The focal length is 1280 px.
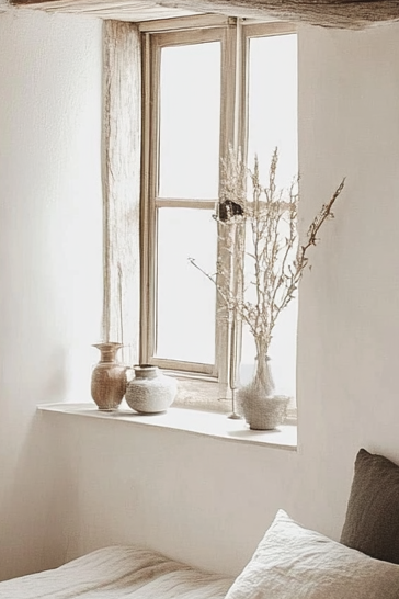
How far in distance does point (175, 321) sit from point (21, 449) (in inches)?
32.2

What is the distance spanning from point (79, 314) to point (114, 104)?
86 centimetres

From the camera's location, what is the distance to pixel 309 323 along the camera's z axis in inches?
168

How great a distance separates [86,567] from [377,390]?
133cm

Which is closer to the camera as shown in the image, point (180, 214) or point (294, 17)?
point (294, 17)

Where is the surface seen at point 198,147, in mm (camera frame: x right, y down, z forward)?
(-1, -602, 5118)

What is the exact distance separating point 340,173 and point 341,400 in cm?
74

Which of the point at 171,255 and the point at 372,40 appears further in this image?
the point at 171,255

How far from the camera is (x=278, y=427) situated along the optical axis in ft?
15.1

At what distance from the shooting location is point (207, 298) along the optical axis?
5.12 metres

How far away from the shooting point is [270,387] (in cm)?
453

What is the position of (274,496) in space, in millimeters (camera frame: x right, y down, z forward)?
(258, 675, 4348)

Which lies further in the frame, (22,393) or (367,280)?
(22,393)

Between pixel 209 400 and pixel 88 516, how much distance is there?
664 millimetres

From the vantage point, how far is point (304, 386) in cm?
429

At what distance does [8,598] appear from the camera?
14.3 feet

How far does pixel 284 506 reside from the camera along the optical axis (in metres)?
4.31

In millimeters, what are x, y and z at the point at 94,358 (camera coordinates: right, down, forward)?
(-438, 247, 5366)

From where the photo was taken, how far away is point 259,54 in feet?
15.9

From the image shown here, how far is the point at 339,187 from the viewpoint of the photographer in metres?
4.14

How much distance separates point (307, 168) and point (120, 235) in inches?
49.9
